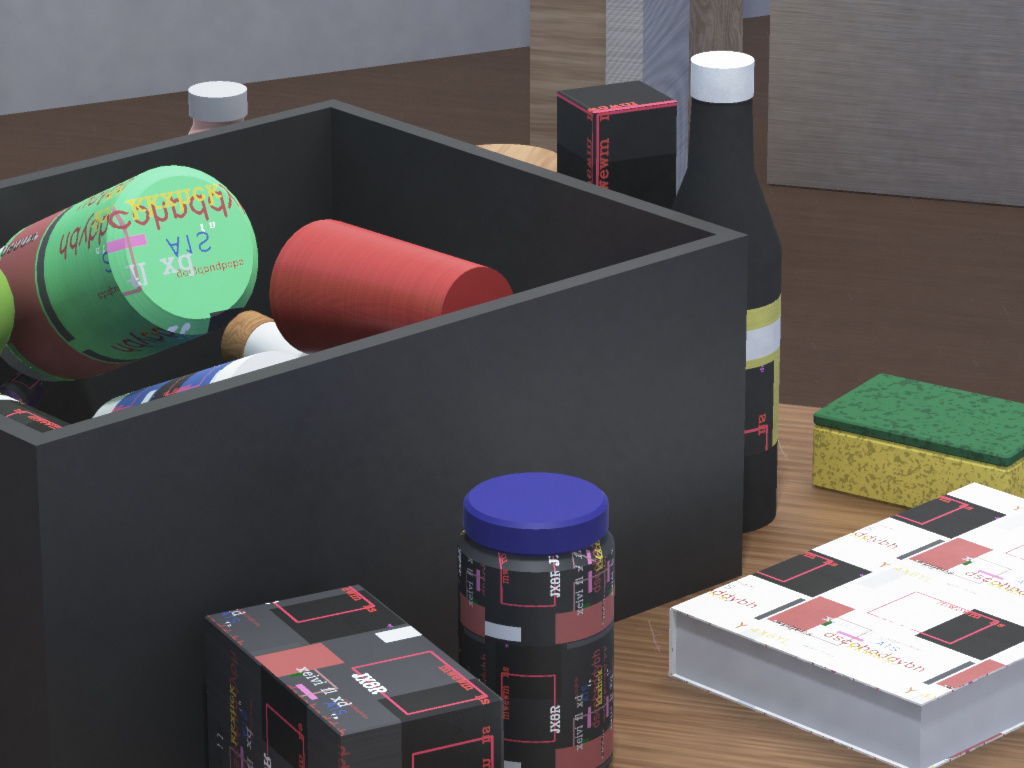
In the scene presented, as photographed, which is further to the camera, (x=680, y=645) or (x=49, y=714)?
(x=680, y=645)

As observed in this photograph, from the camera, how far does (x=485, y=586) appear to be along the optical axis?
1.674 metres

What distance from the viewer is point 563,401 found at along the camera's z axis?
1.813 meters

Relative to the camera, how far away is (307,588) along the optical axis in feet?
5.699

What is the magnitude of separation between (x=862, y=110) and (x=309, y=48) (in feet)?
3.131

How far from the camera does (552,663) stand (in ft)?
5.507

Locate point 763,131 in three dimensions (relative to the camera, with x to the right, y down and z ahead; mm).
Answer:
(349, -351, 5637)

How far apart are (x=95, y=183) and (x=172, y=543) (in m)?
0.343

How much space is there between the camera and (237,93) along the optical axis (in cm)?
206.9

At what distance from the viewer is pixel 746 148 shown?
75.77 inches

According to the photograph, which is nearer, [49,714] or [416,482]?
[49,714]

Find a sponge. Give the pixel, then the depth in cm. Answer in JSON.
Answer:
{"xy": [917, 442], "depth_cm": 198.7}

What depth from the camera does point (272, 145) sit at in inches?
80.44

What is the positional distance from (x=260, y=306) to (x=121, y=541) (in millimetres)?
420

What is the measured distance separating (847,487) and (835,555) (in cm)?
16.0

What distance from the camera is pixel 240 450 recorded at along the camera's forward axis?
1.691m

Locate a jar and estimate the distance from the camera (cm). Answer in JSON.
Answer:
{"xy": [541, 614], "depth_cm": 167.0}

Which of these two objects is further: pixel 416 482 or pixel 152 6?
pixel 152 6

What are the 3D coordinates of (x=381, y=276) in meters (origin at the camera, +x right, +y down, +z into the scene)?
(-0.060, -0.049, 1.862)
